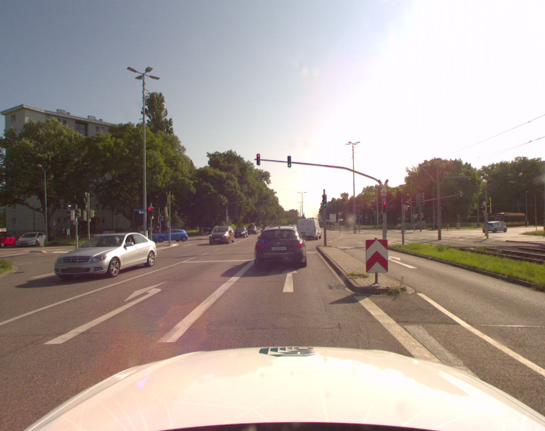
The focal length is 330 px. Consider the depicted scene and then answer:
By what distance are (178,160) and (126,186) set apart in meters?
8.90

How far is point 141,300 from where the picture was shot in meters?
6.97

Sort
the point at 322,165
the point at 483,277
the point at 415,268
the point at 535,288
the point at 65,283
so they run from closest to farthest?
the point at 535,288 < the point at 483,277 < the point at 65,283 < the point at 415,268 < the point at 322,165

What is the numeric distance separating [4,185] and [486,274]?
60.1m

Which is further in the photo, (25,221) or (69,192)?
(25,221)

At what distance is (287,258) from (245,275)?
152 centimetres

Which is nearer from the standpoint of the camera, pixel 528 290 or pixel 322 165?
pixel 528 290

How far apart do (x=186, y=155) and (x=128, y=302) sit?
2176 inches

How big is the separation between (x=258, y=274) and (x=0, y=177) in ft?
178

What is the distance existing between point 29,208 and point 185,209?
28671 mm

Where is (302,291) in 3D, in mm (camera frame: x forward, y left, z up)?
(7495, -673, -1703)

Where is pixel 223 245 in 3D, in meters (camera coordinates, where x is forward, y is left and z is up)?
(26.99, 3.97, -2.39)

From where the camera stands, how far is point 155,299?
7.05 m

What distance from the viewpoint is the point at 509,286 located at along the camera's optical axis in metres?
7.81

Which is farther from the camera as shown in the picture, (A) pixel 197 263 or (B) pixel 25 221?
(B) pixel 25 221

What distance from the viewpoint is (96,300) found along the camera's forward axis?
7.20m

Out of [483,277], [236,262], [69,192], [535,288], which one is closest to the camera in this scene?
[535,288]

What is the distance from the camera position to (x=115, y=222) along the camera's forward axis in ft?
232

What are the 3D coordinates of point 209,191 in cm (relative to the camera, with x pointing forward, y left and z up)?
(5398, 1019, 388)

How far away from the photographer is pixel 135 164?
46.4 metres

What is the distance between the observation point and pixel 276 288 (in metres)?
7.76

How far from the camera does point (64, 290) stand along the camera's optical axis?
8804 millimetres

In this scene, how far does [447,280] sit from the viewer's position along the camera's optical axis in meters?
8.50
